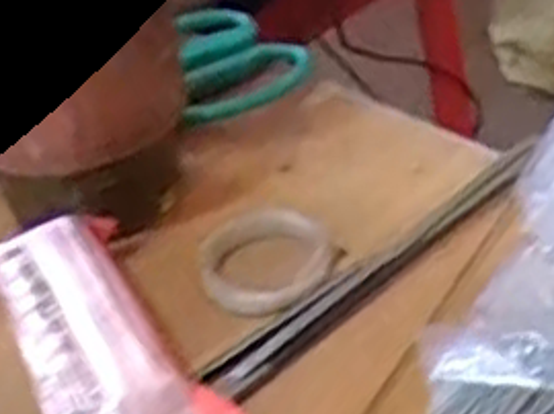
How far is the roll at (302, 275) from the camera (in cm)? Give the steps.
Endpoints: (198, 257), (336, 257)
Actual size ≈ 5.0 cm
Size in pixels = 336 − 198 = 138 px
Focal length ≈ 1170 px
Depth = focal length × actual size / size in pixels = 1170 × 5.0 / 138 = 42.4 cm
